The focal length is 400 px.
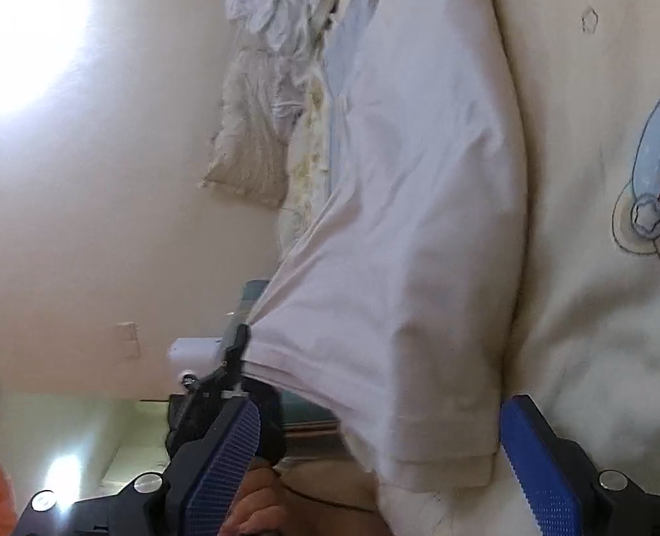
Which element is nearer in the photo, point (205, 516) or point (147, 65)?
point (205, 516)

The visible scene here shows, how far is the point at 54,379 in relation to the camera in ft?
5.106

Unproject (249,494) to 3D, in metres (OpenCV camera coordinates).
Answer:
(-0.066, 0.169, 0.264)

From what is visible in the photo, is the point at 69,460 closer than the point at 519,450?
No

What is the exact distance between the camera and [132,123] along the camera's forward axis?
152.4 centimetres

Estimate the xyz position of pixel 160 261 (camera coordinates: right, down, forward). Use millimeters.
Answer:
(-719, -35, 1586)

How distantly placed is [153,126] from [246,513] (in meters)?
1.664

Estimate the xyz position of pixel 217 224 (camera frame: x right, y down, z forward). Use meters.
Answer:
(-0.461, -0.179, 1.594)

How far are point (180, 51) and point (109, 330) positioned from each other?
126.5 cm

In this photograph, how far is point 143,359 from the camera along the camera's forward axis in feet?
5.306

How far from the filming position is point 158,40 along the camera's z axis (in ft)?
4.910

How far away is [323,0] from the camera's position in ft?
2.384

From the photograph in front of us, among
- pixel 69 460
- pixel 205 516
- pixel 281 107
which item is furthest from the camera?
pixel 69 460

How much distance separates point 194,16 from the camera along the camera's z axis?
1503 millimetres

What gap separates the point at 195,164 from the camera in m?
1.559

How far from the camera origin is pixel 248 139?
146.9cm

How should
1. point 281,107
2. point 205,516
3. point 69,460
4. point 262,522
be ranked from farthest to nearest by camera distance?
point 69,460 → point 281,107 → point 262,522 → point 205,516

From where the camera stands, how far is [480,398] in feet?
0.446

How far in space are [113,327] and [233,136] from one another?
0.968 m

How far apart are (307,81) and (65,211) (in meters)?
1.221

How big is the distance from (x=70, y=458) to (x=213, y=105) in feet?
7.557

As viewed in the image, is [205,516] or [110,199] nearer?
[205,516]

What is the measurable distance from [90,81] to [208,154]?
29.77 inches
